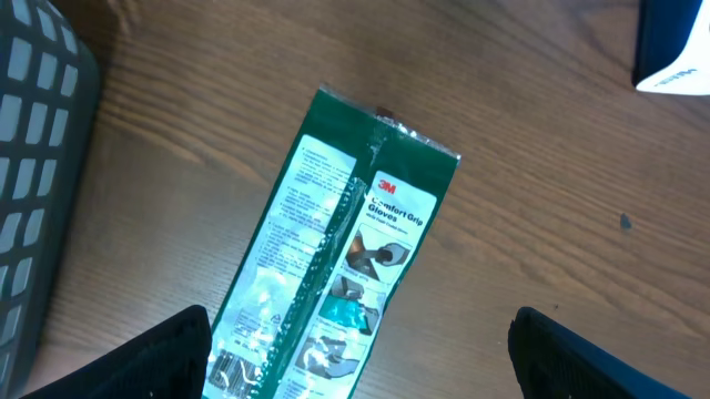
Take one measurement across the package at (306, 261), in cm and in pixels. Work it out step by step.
Real span ≈ 12.8 cm
Edge pixels: (253, 238), (389, 299)
Span in pixels = √((389 - 253)² + (299 - 238)²) = 149 px
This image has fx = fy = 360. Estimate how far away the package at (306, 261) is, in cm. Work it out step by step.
Depth = focal length × real span / span in pixels = 360 × 12.8 / 149 = 30.9 cm
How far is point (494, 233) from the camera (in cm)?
33.2
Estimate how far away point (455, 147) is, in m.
0.325
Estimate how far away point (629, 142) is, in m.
0.338
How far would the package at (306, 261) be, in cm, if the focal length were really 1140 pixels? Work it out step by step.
Depth = focal length × real span / span in pixels = 1140 × 12.8 / 149 = 97.9 cm
